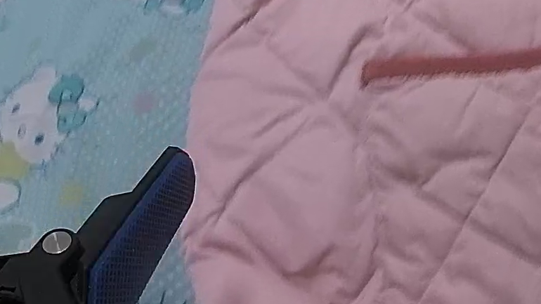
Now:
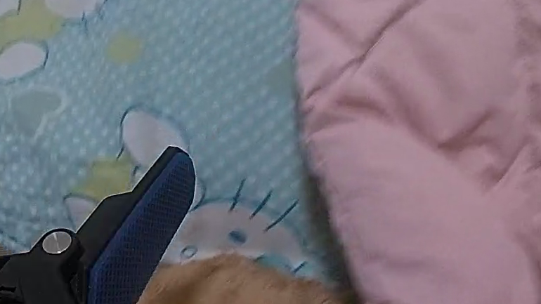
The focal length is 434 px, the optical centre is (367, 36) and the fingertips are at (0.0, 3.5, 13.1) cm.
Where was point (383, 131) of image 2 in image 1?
[238, 267]
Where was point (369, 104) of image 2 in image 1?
[227, 246]
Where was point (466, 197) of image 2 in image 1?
out of view
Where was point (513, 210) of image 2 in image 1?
out of view
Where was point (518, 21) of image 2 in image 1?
[370, 160]
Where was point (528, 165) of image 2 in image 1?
[382, 285]
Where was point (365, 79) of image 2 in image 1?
[224, 226]
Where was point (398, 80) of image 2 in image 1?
[252, 225]
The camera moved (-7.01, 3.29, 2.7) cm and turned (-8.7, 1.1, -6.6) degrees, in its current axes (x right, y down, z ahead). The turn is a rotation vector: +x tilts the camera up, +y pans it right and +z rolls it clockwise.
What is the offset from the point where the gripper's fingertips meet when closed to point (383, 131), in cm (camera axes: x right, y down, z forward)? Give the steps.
Match in image 1: (238, 267)
Lens distortion: too large to triangulate
Depth by eye ≈ 13.8 cm
Right of the camera = (x − centre x) × depth / focal length = (383 − 367) × 13.8 / 434 = 0.5 cm
Down from the camera = (y − centre y) × depth / focal length = (131 − 36) × 13.8 / 434 = 3.0 cm
Offset = (right, down, depth) − fingertips = (0.5, 3.0, 13.8) − (0.0, 3.5, 13.1) = (0.5, -0.5, 0.7) cm
Between the fingers? maybe
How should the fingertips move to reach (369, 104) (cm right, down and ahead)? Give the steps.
Match in image 1: (227, 246)
Lens distortion: too large to triangulate
Depth by eye ≈ 14.2 cm
Right of the camera = (x − centre x) × depth / focal length = (369 − 367) × 14.2 / 434 = 0.1 cm
Down from the camera = (y − centre y) × depth / focal length = (104 − 36) × 14.2 / 434 = 2.2 cm
Offset = (right, down, depth) − fingertips = (0.1, 2.2, 14.2) − (0.0, 3.5, 13.1) = (0.1, -1.3, 1.1) cm
Between the fingers? maybe
